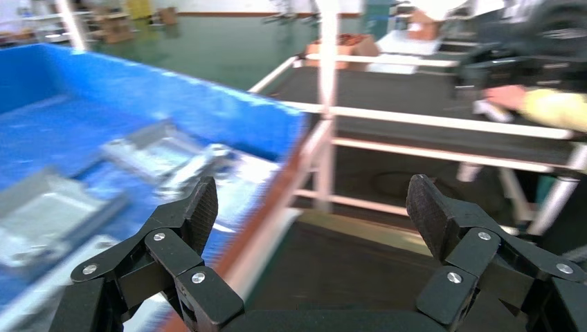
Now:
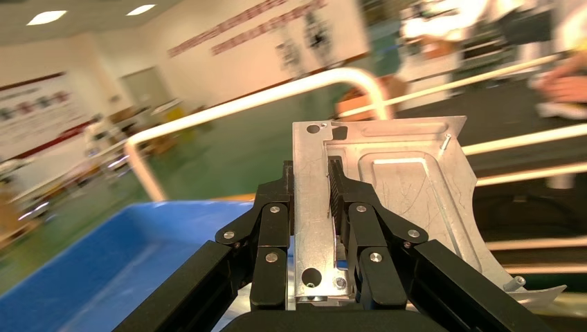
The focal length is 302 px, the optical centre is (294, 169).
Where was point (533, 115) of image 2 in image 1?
[468, 110]
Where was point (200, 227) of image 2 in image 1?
[118, 89]
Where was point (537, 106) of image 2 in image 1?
[474, 103]
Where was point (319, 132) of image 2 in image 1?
moved
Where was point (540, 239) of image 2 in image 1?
hidden
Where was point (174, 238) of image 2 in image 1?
[88, 96]
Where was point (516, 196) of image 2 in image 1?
[430, 178]
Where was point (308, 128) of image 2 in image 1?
moved
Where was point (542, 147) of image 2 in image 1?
[460, 134]
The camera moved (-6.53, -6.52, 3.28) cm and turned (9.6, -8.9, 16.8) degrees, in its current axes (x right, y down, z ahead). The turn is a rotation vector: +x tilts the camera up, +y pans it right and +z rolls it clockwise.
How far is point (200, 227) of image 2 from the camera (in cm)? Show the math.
Match in image 1: (118, 89)
Lens distortion: small
Corrected for the turn = (118, 89) rotated by (-9.6, 8.9, -16.8) degrees = (171, 187)
Parallax in y = 187 - 227 = -40 px
Pixels from centre = 187 - 169 = 18 px
Depth = (focal length * move down - pixels from centre * move ahead) / parallax = (302 * (-6.52) - 18 * 3.28) / (-40) = (-1969.04 - 59.04) / (-40) = -2028.08 / (-40) = 50.7 cm
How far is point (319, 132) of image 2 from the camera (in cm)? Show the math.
Match in image 1: it moved, so can't triangulate
Depth by eye: about 18.8 cm
